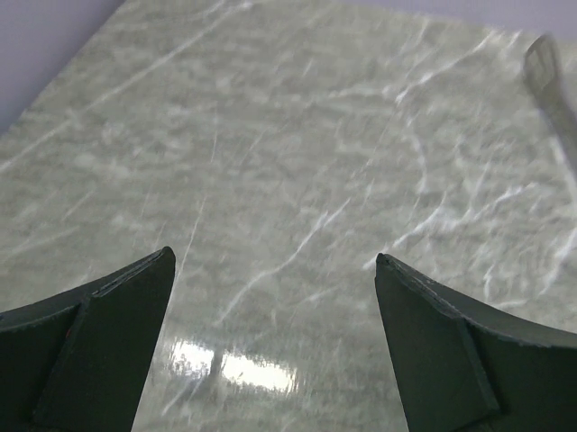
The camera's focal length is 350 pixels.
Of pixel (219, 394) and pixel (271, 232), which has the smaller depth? pixel (219, 394)
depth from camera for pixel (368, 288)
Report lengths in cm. 23.3
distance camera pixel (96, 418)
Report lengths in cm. 9.1
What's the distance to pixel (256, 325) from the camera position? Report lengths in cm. 21.8
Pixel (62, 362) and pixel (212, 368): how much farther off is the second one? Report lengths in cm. 12.8
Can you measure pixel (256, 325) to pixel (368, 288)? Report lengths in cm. 7.7
